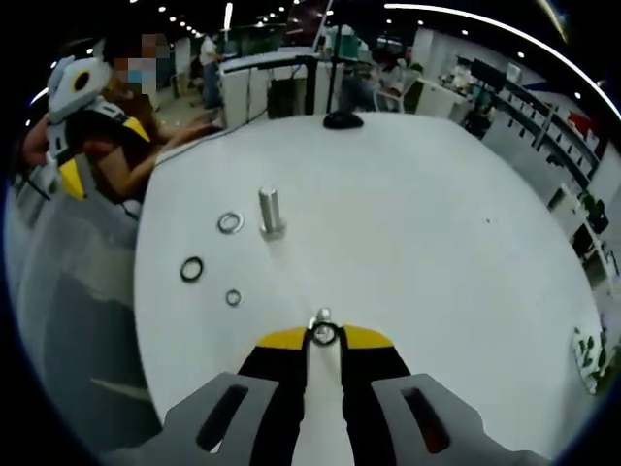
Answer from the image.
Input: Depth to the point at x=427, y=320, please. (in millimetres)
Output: 196 millimetres
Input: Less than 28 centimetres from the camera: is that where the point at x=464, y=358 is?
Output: yes
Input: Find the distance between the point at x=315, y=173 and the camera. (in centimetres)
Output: 34 centimetres
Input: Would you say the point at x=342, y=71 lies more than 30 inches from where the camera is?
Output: yes
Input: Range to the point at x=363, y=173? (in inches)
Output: 14 inches
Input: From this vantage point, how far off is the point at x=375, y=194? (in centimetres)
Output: 31 centimetres
